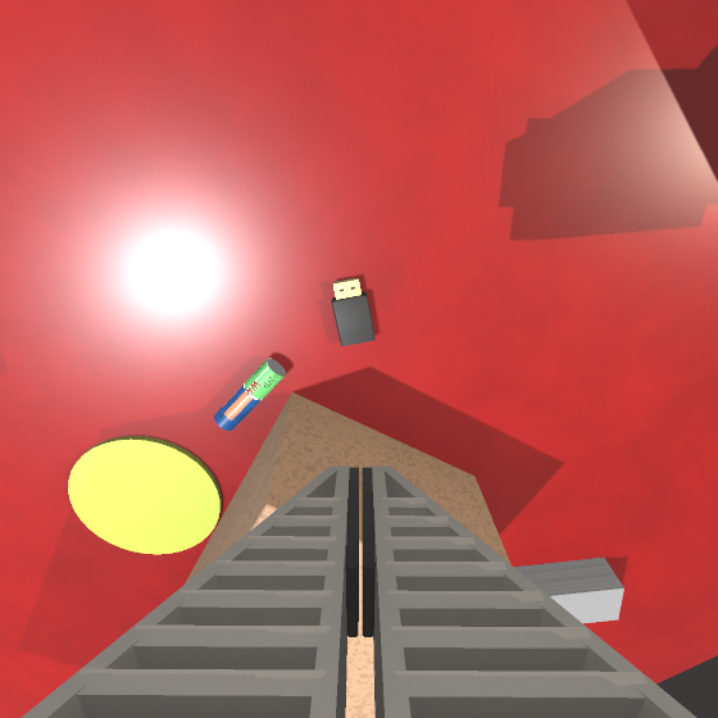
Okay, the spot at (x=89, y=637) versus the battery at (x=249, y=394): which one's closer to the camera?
The battery at (x=249, y=394)
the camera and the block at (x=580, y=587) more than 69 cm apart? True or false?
False
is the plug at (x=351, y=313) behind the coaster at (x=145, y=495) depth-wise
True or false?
False
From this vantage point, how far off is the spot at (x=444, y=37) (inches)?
About 7.7 in
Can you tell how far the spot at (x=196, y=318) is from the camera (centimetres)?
About 24.5 cm
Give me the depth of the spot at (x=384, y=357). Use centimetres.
About 25.8 cm
